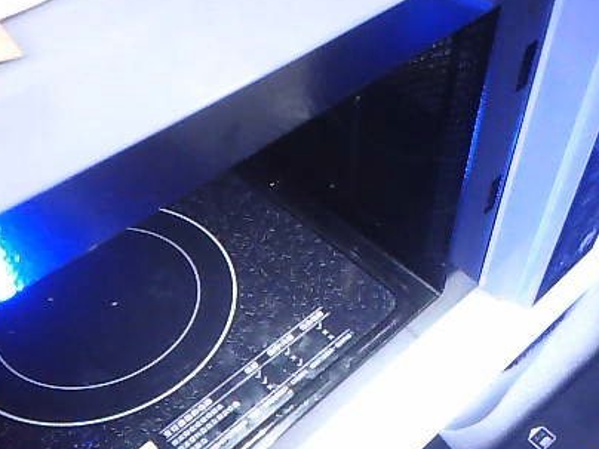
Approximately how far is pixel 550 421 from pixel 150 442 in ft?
1.26

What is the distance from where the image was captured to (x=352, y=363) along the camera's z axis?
0.38 metres

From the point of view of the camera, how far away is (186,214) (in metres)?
0.44

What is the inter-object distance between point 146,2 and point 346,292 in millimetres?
245

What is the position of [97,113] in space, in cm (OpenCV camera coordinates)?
(-4.6, -2.5, 16.0)

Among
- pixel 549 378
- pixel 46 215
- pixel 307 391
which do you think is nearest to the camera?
pixel 46 215

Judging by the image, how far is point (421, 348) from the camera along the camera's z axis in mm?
424

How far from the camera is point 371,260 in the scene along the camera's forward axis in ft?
1.37

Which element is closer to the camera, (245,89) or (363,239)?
(245,89)

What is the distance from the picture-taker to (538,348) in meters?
0.58

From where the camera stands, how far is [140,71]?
0.556 ft

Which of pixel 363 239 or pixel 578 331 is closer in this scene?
pixel 363 239

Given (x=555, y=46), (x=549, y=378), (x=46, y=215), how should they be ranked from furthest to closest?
(x=549, y=378) > (x=555, y=46) > (x=46, y=215)

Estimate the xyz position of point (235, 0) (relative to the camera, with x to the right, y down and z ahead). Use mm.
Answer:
(-17, -60, 190)

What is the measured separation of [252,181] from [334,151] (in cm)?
7.5

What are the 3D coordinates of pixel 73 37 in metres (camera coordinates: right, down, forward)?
(-0.056, -0.046, 0.177)

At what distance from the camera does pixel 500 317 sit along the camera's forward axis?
1.448 feet

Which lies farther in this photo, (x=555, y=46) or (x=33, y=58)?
(x=555, y=46)

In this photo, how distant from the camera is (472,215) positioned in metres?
0.38

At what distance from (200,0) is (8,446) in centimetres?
25.4

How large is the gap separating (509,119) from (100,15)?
0.658 feet

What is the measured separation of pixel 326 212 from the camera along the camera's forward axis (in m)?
0.44

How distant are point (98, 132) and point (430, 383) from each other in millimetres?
310
